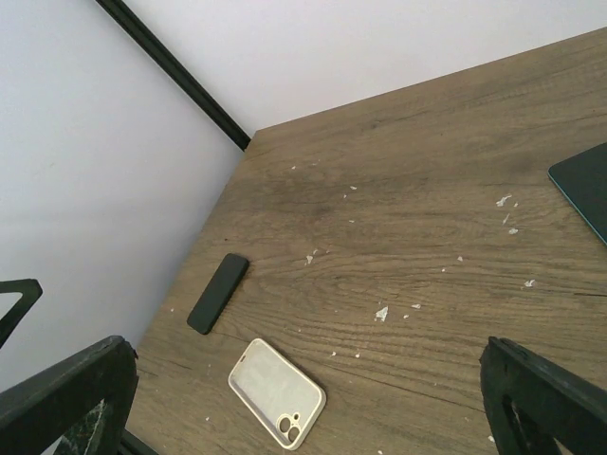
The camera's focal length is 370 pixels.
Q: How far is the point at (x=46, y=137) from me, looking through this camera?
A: About 67.1 cm from the camera.
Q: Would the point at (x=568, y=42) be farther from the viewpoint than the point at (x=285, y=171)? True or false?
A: False.
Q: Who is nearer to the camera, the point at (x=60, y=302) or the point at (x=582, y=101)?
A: the point at (x=582, y=101)
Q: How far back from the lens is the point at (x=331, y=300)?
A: Roughly 50.4 cm from the viewpoint.
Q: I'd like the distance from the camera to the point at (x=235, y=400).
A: That's 50.2 cm.
